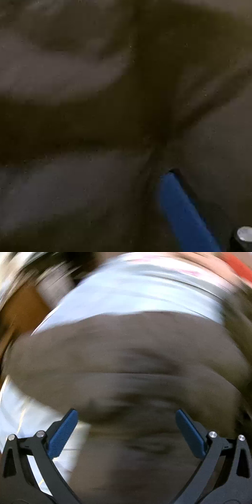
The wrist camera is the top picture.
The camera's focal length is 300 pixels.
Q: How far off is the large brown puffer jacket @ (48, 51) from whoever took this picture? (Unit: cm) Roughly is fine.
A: 14 centimeters
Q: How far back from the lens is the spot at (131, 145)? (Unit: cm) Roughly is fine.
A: 15 centimeters
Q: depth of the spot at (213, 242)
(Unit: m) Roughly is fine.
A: 0.08 meters
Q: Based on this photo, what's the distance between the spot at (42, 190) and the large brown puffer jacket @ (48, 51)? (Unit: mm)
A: 68 millimeters
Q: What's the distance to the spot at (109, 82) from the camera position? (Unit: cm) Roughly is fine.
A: 14 centimeters
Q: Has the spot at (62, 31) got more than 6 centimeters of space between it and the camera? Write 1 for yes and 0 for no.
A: 1
